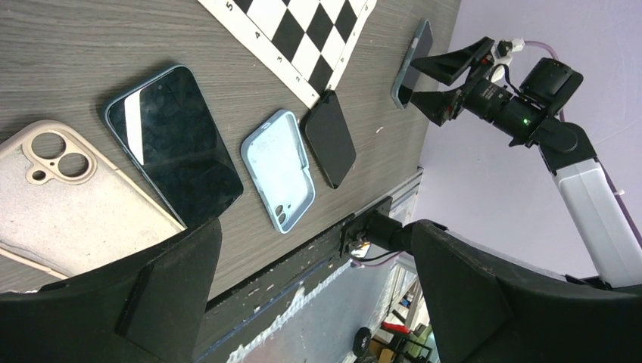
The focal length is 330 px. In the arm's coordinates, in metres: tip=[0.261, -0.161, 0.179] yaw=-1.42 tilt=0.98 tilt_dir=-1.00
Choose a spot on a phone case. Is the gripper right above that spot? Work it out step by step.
Phone case: pixel (81, 219)
Where the gripper would land: (134, 142)
Gap right in the picture ≈ -0.046 m
Gap up in the picture ≈ -0.042 m
Picture right, in the arm's axes = (cos(yaw), sin(yaw)) = (cos(-1.42), sin(-1.42)) = (0.150, -0.989)
Picture up, in the arm's axes = (-sin(yaw), cos(yaw)) = (0.989, 0.150)
Move = gap right × picture right + gap up × picture up = -0.046 × (0.150, -0.989) + (-0.042) × (0.989, 0.150) = (-0.048, 0.039) m
New position = tip + move = (0.261, -0.161) + (-0.048, 0.039) = (0.213, -0.122) m
Distance to move = √((-0.048)² + 0.039²) = 0.062 m
Lined up (within 0.02 m)? 0.062 ≥ 0.02, so no
